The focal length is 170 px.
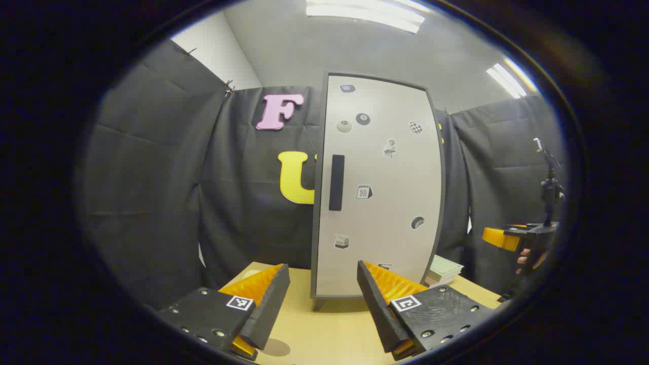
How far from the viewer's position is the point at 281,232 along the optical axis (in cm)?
83.8

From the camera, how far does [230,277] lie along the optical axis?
786 mm

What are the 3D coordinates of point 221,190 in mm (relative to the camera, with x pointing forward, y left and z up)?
(818, 594, -32)

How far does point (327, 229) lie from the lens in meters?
0.389

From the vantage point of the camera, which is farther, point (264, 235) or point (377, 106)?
point (264, 235)

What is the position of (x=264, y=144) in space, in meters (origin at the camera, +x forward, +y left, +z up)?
(0.897, 0.349, 0.277)

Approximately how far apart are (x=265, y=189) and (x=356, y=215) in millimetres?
614

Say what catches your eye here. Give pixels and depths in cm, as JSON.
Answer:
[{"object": "cabinet", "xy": [377, 187], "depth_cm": 39.0}, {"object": "dark vertical bar handle", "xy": [336, 182], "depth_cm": 39.2}]

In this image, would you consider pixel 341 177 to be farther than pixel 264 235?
No

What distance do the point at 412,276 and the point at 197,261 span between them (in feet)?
3.691

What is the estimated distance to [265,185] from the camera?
2.807 feet

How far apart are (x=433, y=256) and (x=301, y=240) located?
66.7 cm

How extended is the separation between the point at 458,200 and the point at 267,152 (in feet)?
4.613

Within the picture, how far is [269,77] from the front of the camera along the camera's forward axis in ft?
6.731

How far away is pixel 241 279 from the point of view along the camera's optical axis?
23.25 inches

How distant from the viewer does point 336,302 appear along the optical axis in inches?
20.14

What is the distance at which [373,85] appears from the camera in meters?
0.406

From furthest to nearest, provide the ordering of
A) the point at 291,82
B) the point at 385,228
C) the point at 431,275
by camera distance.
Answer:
the point at 291,82, the point at 431,275, the point at 385,228
